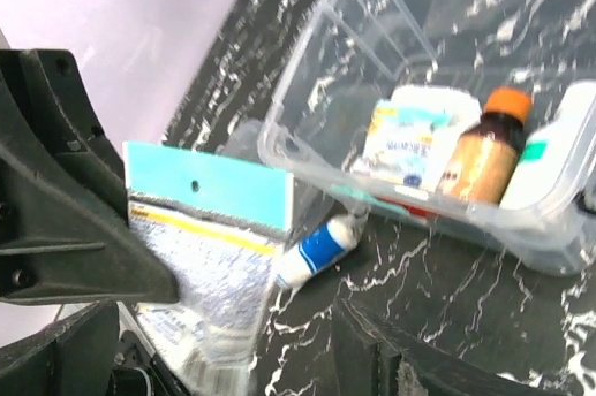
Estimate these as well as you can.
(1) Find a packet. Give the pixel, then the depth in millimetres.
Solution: (208,263), 165 millimeters
